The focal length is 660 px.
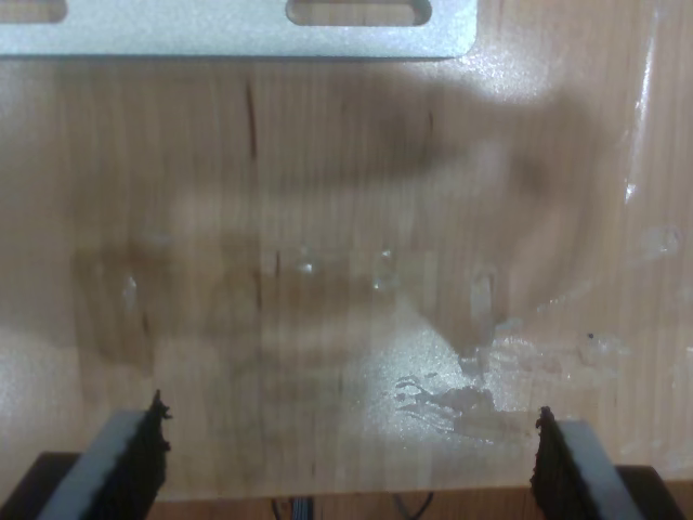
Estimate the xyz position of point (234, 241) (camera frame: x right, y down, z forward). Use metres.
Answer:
(-0.028, -0.004, 0.154)

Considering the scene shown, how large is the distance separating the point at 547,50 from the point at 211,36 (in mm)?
74

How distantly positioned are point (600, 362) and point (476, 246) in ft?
0.15

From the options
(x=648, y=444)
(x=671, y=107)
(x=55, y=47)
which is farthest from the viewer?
(x=648, y=444)

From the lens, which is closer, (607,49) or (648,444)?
(607,49)

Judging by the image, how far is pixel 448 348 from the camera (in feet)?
0.55

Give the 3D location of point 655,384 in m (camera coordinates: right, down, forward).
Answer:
(0.080, 0.033, 0.176)

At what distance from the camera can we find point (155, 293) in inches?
6.12

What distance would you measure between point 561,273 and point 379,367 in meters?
0.05

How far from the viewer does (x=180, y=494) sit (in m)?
0.17

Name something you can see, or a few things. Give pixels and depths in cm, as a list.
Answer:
- slotted metal bracket [239, 28]: 13.8 cm

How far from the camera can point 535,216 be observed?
0.16m

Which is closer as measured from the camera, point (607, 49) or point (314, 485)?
point (607, 49)

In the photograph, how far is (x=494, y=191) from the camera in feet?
0.52

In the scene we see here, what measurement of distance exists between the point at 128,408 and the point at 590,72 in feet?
0.44

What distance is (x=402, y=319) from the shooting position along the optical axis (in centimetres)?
16.3

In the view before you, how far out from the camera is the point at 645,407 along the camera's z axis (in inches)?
6.98

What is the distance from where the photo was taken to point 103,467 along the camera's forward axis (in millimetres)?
103
